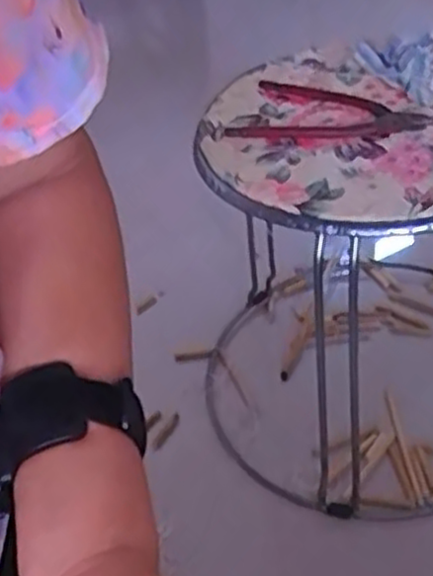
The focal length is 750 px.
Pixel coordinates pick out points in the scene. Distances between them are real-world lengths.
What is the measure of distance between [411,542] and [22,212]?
18.51 inches

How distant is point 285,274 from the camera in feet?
3.202

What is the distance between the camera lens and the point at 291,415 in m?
0.857

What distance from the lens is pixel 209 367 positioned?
0.848 metres

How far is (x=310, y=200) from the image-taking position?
0.523 m

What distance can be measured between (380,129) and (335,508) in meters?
0.340

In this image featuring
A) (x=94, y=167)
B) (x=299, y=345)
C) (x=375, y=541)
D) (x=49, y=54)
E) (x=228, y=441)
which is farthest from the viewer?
(x=299, y=345)

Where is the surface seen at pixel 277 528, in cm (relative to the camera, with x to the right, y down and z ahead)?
(5.5, 21.8, 67.7)

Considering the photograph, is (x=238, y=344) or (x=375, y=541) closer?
(x=375, y=541)

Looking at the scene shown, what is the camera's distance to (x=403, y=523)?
2.184ft

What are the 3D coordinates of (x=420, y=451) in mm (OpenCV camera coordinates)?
(198, 159, 719)

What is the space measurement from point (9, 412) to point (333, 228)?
10.39 inches

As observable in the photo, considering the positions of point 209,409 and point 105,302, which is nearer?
point 105,302

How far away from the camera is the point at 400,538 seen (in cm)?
65.4

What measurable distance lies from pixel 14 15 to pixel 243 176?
31.4 cm

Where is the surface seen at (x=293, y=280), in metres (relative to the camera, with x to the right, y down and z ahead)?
(0.099, -0.010, 0.962)

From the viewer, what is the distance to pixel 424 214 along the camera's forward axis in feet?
1.634

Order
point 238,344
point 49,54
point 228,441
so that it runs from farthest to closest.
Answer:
point 238,344 > point 228,441 > point 49,54

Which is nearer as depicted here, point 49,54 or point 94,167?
point 49,54

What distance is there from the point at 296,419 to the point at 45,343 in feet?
1.879

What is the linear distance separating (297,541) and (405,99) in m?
0.395

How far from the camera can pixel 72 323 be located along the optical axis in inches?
13.20

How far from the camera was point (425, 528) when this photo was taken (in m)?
0.658
